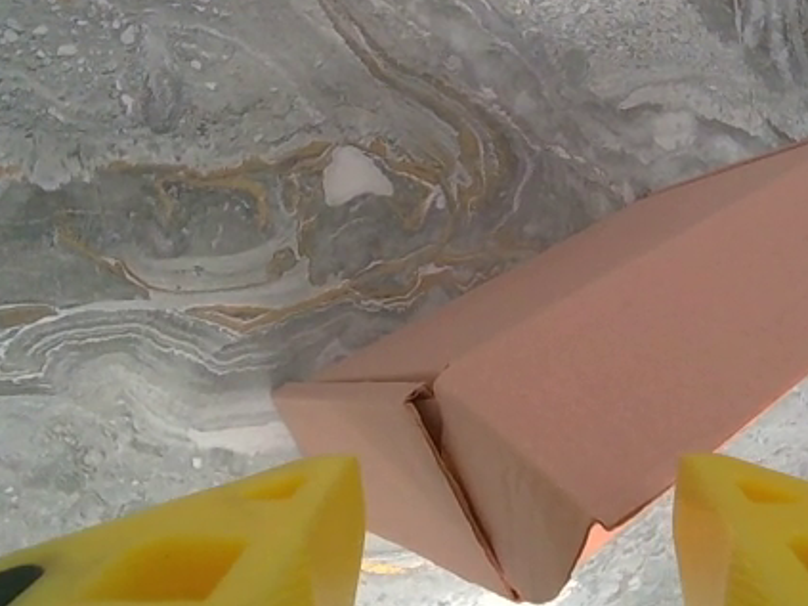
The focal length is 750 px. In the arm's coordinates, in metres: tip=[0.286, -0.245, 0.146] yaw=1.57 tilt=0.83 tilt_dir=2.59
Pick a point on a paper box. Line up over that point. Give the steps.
Paper box: at (518, 421)
Spot straight below the gripper: (288, 442)
Error right in the picture ≈ 0.012 m
Error up in the picture ≈ 0.008 m
Picture right, in the arm's axes = (cos(yaw), sin(yaw)) = (cos(1.57), sin(1.57)) = (0.001, 1.000)
Picture up, in the arm's axes = (-sin(yaw), cos(yaw)) = (-1.000, 0.001)
Move = error right × picture right + error up × picture up = 0.012 × (0.001, 1.000) + 0.008 × (-1.000, 0.001) = (-0.008, 0.012) m
Target = tip + move = (0.286, -0.245) + (-0.008, 0.012) = (0.278, -0.233) m
Distance to move = √((-0.008)² + 0.012²) = 0.014 m
Already lined up (within 0.02 m)? 0.014 < 0.02, so yes
